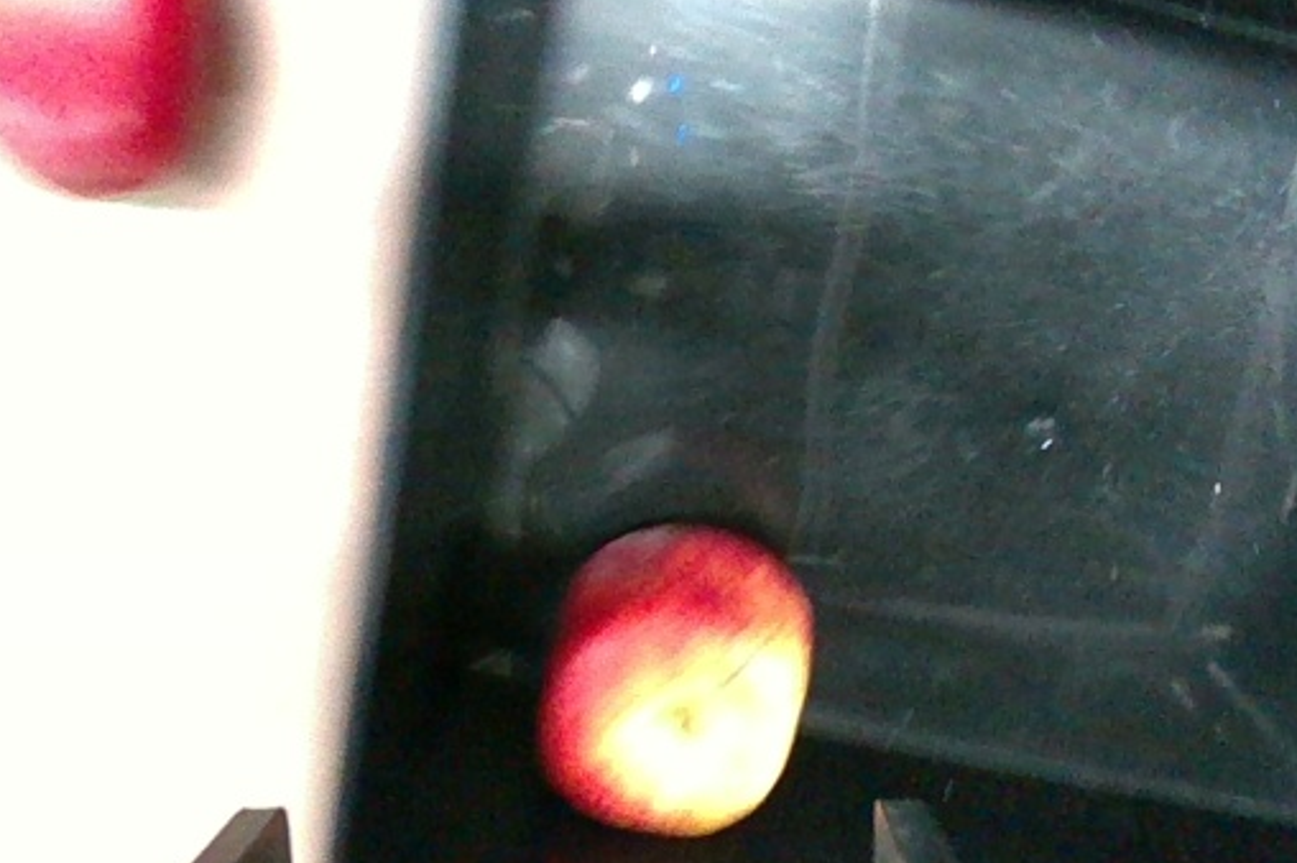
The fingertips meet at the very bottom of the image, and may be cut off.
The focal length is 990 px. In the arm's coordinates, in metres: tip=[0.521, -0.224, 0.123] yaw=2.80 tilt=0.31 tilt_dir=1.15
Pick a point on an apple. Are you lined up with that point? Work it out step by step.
Apple: pixel (675, 677)
Going straight down, the gripper lands at: (617, 561)
Offset right in the image ≈ 0.015 m
Offset up in the image ≈ -0.017 m
Image right, in the arm's axes = (cos(yaw), sin(yaw)) = (cos(2.80), sin(2.80)) = (-0.942, 0.335)
Image up, in the arm's axes = (-sin(yaw), cos(yaw)) = (-0.335, -0.942)
Move = offset right × image right + offset up × image up = 0.015 × (-0.942, 0.335) + (-0.017) × (-0.335, -0.942) = (-0.008, 0.021) m
Goal = tip + move = (0.521, -0.224) + (-0.008, 0.021) = (0.513, -0.203) m
Length of the move = √((-0.008)² + 0.021²) = 0.022 m
Lined up (within 0.02 m)? 0.022 ≥ 0.02, so no
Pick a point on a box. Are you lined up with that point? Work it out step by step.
Box: pixel (1050, 340)
Going straight down, the gripper lands at: (617, 561)
Offset right in the image ≈ 0.116 m
Offset up in the image ≈ 0.043 m
Image right, in the arm's axes = (cos(yaw), sin(yaw)) = (cos(2.80), sin(2.80)) = (-0.942, 0.335)
Image up, in the arm's axes = (-sin(yaw), cos(yaw)) = (-0.335, -0.942)
Move = offset right × image right + offset up × image up = 0.116 × (-0.942, 0.335) + 0.043 × (-0.335, -0.942) = (-0.124, -0.002) m
Goal = tip + move = (0.521, -0.224) + (-0.124, -0.002) = (0.397, -0.226) m
Length of the move = √((-0.124)² + (-0.002)²) = 0.124 m
Lined up (within 0.02 m)? 0.124 ≥ 0.02, so no
